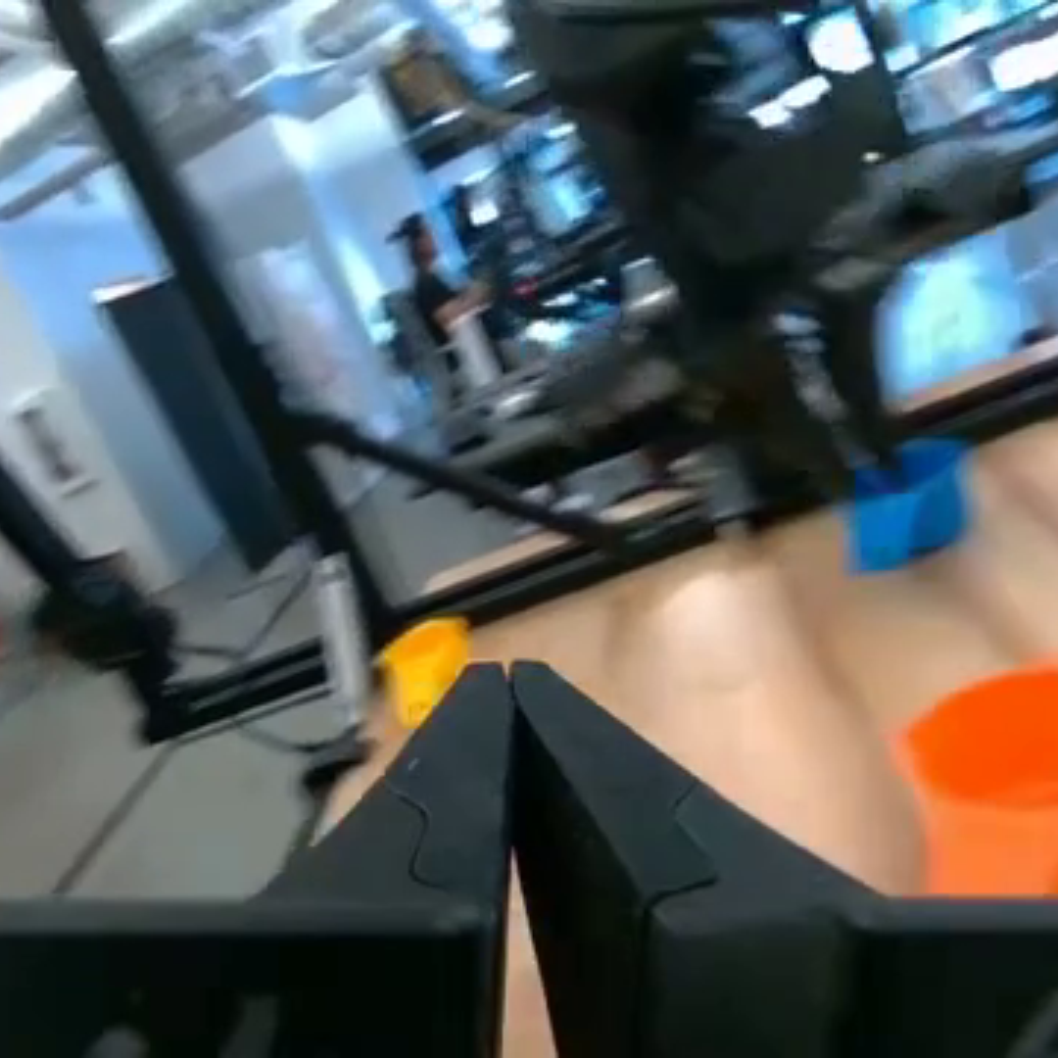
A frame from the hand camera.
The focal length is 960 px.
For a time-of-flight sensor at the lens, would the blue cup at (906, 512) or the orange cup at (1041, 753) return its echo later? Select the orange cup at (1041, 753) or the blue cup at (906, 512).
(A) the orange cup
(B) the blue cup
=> (B)
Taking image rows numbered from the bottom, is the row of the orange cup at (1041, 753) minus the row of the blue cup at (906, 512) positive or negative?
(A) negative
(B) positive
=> (A)
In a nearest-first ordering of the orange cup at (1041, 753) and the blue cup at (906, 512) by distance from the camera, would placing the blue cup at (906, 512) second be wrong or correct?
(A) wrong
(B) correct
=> (B)
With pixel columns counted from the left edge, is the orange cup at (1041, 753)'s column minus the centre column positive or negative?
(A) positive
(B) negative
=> (A)
